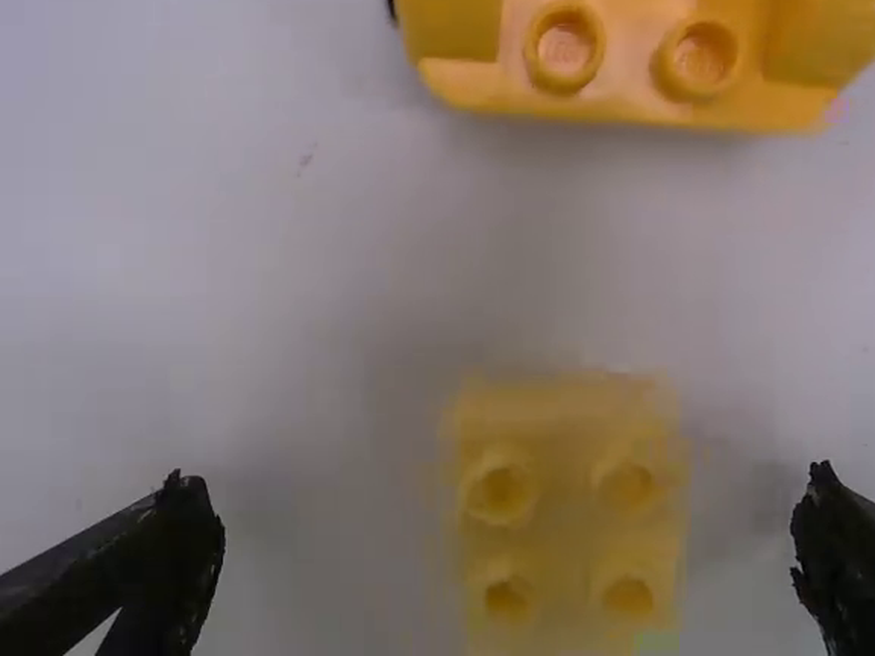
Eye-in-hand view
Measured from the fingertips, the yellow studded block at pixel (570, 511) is 1.5 cm away.
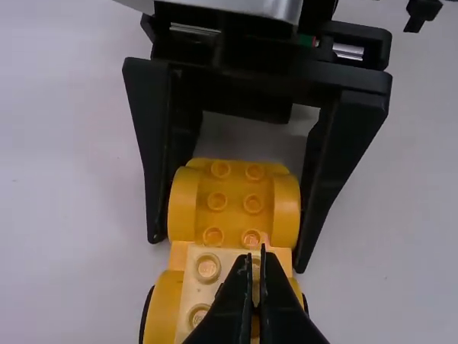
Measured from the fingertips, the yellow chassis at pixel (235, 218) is 3.3 cm away.
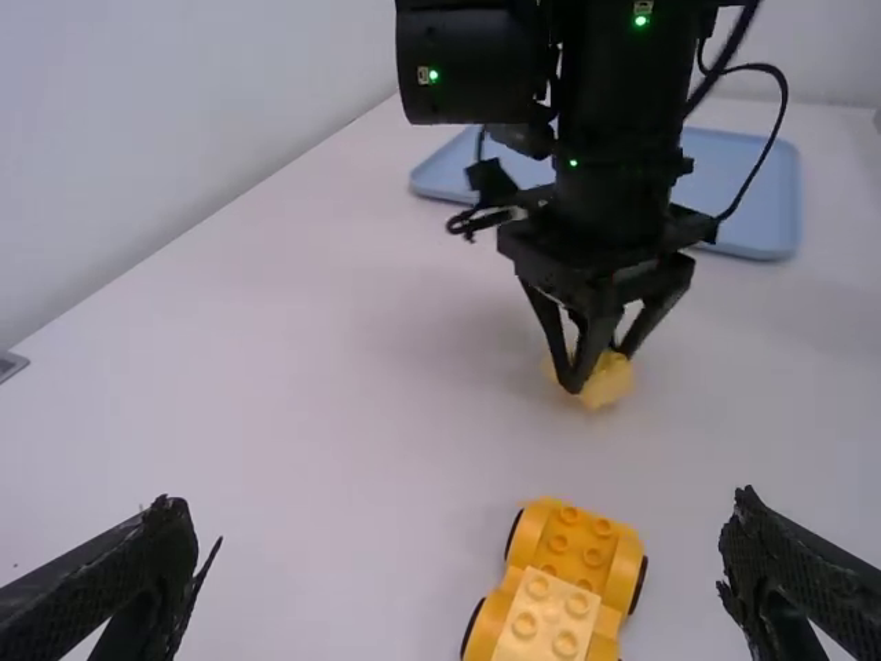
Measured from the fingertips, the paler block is 13.8 cm away.
